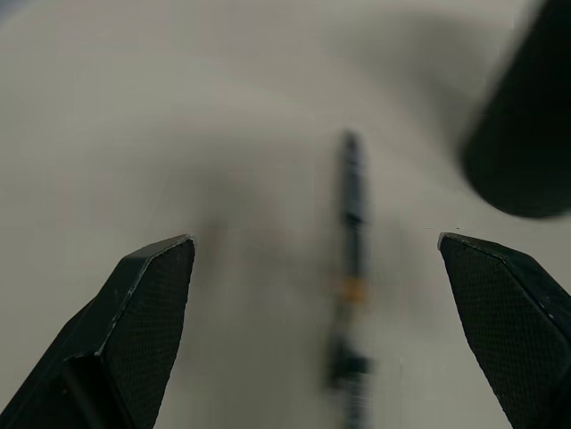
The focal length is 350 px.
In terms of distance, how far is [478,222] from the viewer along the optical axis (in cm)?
15.5

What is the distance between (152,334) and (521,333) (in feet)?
0.24

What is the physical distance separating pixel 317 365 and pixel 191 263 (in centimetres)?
5.6

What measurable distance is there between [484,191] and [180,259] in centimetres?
14.3

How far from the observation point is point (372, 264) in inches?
5.41

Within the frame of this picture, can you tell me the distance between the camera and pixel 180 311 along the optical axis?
0.292 feet

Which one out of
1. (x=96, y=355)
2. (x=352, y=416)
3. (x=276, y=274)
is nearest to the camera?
(x=96, y=355)

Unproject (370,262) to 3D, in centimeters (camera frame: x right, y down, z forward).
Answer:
(3.3, 1.7, 13.8)

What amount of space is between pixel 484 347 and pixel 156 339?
0.07 metres

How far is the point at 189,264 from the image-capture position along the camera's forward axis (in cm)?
9.8

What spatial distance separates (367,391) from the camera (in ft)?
0.37

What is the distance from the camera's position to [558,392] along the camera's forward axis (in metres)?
0.06

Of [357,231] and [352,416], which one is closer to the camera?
[352,416]

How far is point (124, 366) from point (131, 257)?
0.076ft

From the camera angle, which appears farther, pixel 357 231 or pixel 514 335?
pixel 357 231

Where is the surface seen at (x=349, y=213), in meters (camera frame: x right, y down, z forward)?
(0.027, -0.002, 0.151)

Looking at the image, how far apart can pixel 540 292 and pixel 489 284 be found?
1.4 centimetres

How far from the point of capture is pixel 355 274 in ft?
0.45

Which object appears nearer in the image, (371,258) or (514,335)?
(514,335)

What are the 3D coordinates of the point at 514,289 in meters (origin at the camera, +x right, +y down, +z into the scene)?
(0.045, 0.014, 0.069)

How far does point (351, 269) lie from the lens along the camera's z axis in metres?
0.14

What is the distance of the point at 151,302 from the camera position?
2.81 inches

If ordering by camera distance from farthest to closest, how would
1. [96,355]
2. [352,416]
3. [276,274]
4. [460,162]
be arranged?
1. [460,162]
2. [276,274]
3. [352,416]
4. [96,355]
